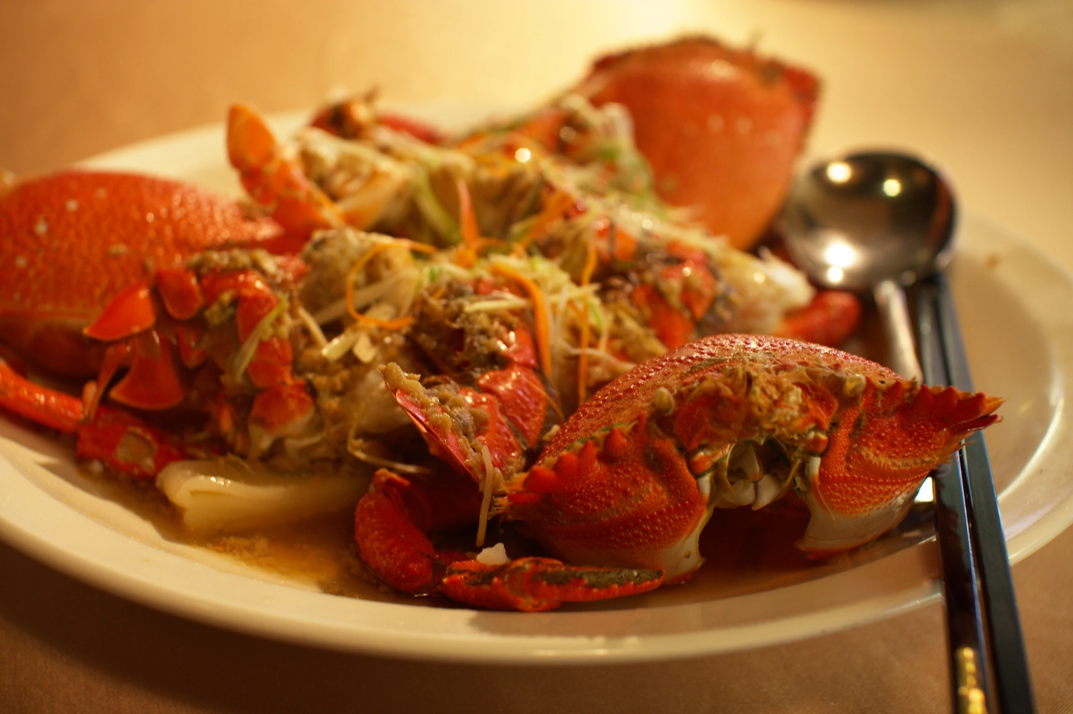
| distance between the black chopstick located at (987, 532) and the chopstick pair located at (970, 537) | 4 millimeters |
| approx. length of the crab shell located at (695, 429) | 112 millimeters |
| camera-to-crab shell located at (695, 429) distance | 226 millimeters |
